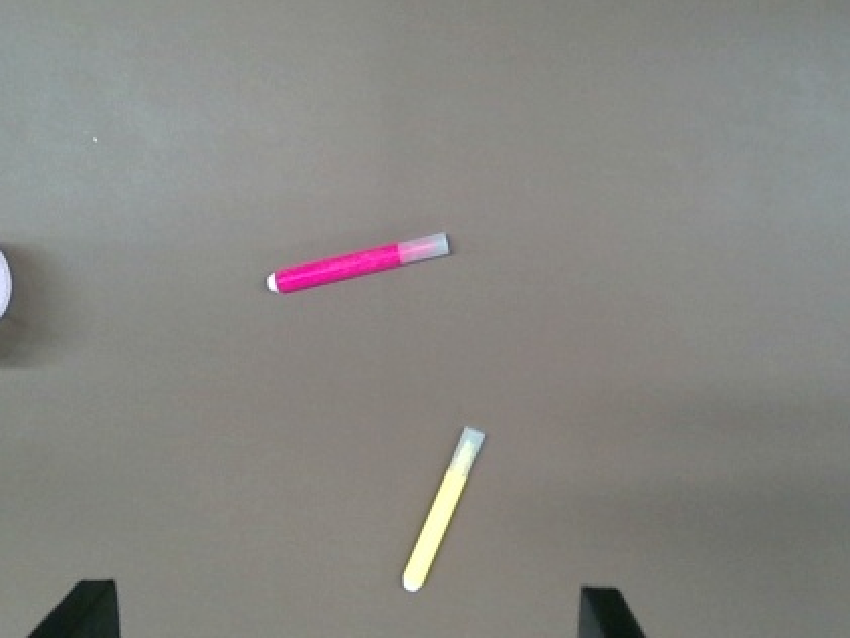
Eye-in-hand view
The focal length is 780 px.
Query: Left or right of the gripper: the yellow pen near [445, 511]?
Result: right
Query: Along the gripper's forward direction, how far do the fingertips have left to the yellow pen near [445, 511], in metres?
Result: 0.413 metres
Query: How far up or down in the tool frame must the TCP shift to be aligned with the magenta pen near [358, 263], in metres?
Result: 0.052 metres up
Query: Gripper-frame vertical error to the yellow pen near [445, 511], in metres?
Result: 0.135 metres down
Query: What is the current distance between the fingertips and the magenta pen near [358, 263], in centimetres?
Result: 41.6 centimetres
